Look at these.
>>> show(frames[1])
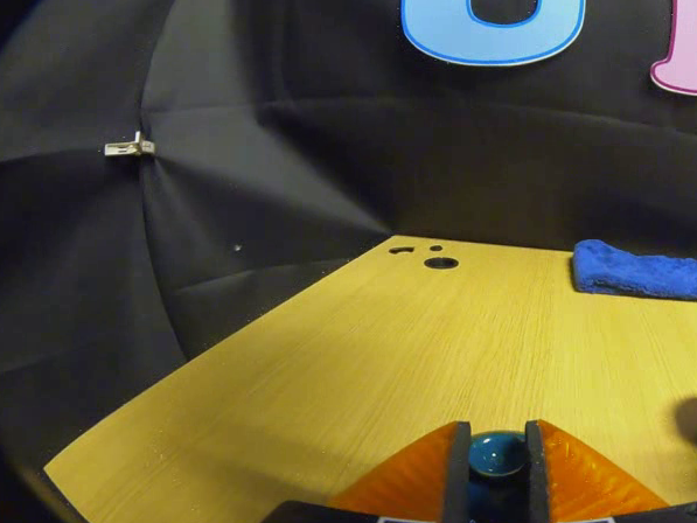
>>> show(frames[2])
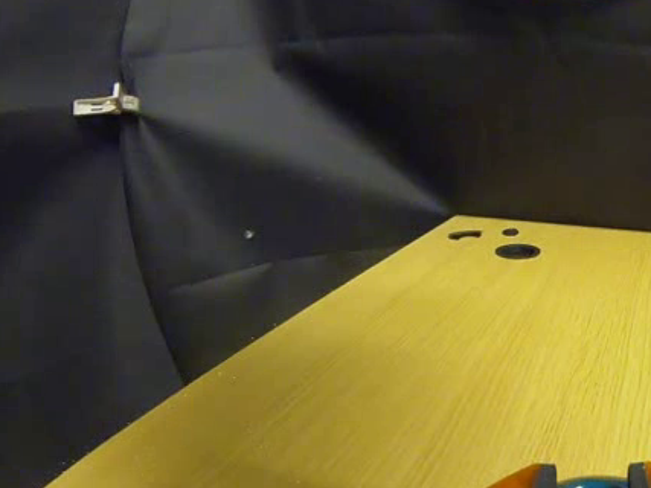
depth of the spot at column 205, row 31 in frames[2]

66.7 centimeters.

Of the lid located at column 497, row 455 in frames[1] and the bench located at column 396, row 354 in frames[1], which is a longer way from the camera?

The bench.

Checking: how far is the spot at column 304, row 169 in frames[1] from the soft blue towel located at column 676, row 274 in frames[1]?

70.7 centimeters.

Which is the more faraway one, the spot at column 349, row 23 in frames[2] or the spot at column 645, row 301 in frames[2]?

The spot at column 349, row 23 in frames[2].

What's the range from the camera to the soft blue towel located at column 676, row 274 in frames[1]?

40.1 centimeters.

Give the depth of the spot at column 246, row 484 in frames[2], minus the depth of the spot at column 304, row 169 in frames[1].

-47.5 centimeters.

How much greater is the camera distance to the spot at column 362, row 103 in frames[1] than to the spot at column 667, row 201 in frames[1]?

17.5 centimeters.

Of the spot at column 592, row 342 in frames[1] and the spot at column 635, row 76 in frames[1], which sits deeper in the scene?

The spot at column 635, row 76 in frames[1].

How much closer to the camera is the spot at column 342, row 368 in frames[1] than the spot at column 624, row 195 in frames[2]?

21.3 centimeters.

